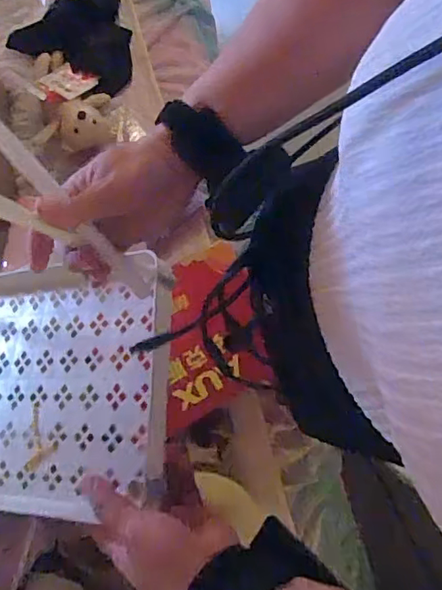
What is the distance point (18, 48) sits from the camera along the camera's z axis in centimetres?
73.7

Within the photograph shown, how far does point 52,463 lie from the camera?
0.482 meters

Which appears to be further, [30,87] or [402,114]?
[30,87]

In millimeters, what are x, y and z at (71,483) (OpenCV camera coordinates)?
(-124, 146, 469)

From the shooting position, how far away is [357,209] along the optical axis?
0.240 meters

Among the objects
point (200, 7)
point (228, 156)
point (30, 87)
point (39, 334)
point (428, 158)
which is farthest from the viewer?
point (200, 7)

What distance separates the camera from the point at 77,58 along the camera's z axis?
750 millimetres

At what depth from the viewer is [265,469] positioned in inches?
26.70

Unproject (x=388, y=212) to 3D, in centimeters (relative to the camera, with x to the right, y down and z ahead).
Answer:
(6.8, -3.5, 21.7)

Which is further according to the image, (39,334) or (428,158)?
(39,334)

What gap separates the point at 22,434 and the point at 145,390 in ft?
0.435

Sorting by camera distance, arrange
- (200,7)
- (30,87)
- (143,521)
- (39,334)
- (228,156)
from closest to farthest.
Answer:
1. (228,156)
2. (143,521)
3. (39,334)
4. (30,87)
5. (200,7)

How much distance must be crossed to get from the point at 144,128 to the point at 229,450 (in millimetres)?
449

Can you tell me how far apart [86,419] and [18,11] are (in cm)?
66.6

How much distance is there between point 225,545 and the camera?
394mm

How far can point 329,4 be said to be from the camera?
29.2cm

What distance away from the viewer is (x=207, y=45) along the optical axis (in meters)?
0.800

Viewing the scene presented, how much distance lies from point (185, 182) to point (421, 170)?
0.639ft

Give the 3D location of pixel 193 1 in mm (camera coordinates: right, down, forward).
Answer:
(-46, -501, 808)

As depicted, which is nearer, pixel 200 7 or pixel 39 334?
pixel 39 334

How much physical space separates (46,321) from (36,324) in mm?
13

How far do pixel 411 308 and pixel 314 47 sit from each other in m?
0.184

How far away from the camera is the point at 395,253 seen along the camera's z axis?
0.217 m
